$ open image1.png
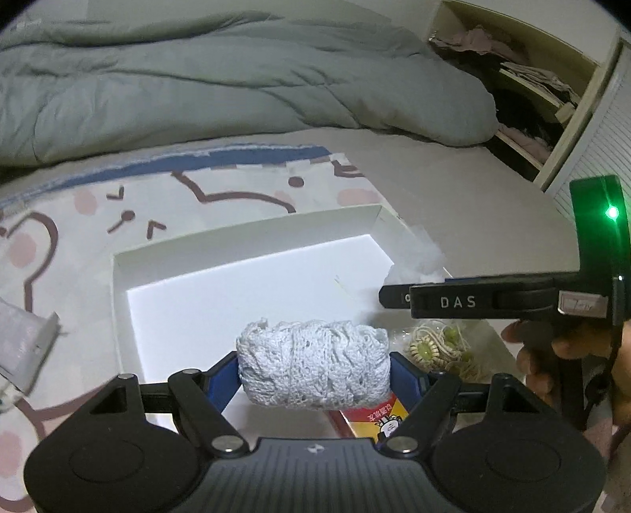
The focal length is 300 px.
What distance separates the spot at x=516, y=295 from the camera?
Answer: 12.6 centimeters
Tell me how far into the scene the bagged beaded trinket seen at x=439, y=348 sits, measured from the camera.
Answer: 25.2 centimeters
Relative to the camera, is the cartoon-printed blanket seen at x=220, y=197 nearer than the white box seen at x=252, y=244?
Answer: no
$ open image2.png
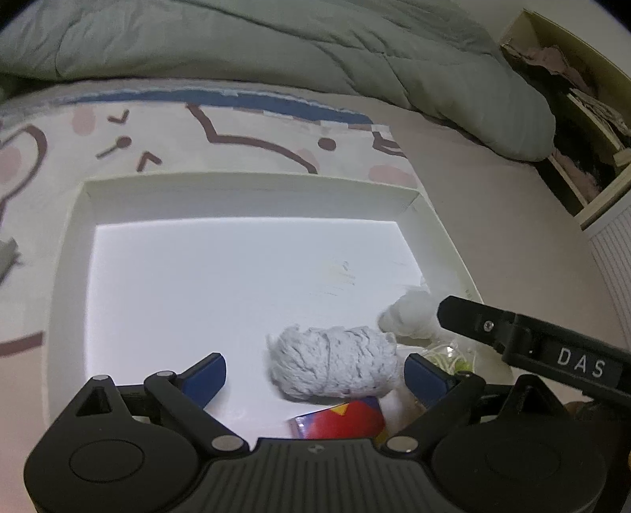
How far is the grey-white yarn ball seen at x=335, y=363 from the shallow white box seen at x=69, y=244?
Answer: 18.8 centimeters
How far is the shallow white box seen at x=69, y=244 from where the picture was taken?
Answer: 14.4 centimeters
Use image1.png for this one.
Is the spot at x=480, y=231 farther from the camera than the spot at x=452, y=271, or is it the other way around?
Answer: the spot at x=480, y=231
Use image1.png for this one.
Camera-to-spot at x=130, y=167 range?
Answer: 36.5 centimeters
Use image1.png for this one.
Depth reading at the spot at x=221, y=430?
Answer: 6.2 centimeters
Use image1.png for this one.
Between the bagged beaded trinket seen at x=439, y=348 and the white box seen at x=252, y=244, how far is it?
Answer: 21.3 centimeters
